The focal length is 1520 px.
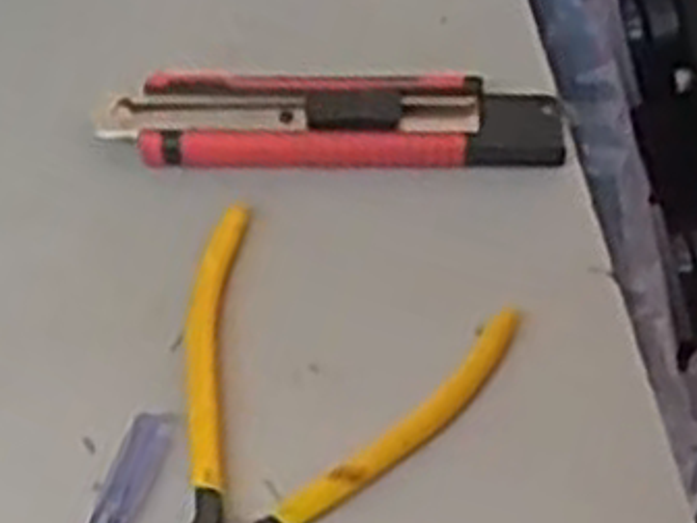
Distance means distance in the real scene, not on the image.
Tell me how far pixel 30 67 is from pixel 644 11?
1.476 ft

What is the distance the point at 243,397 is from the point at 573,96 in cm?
23.0

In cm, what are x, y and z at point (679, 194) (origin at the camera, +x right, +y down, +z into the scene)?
(20.1, -4.1, 91.3)

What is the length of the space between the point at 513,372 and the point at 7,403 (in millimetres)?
169

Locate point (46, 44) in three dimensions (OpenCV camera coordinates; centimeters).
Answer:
(-11.4, -8.2, 59.3)

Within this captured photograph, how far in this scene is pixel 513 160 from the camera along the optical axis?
0.55 meters

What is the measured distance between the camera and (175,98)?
558 mm

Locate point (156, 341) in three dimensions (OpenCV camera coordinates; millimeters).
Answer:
(-65, 27, 529)

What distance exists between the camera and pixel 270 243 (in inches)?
21.28

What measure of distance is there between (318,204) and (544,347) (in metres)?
0.10

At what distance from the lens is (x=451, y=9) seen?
586 mm

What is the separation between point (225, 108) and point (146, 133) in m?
0.03

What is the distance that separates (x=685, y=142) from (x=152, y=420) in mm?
502

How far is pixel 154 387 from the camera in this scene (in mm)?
518

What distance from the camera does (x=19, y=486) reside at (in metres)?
0.51

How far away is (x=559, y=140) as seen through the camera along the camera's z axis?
1.825 feet

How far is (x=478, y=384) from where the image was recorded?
50.7 centimetres

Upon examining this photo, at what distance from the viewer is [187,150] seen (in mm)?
554
